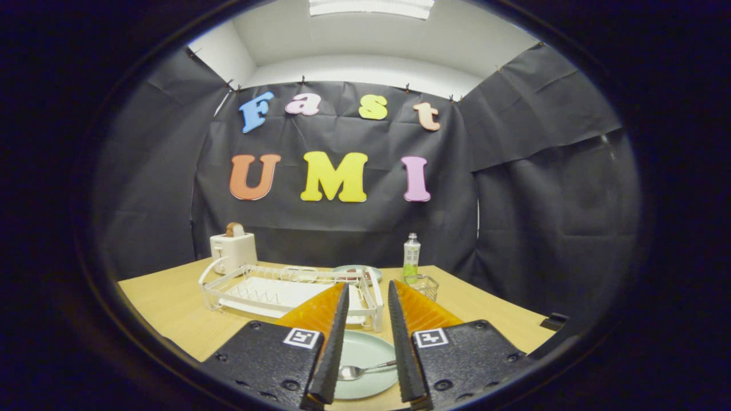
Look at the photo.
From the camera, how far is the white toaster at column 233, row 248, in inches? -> Around 19.6 inches.
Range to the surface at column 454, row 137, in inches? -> 42.8 inches, roughly.
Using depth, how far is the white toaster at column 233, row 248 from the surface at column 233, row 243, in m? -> The distance is about 0.021 metres.
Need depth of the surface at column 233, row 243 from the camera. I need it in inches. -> Roughly 19.9 inches from the viewpoint.
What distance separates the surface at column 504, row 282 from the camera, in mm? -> It's roughly 717 millimetres from the lens.
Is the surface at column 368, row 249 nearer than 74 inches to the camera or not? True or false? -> true
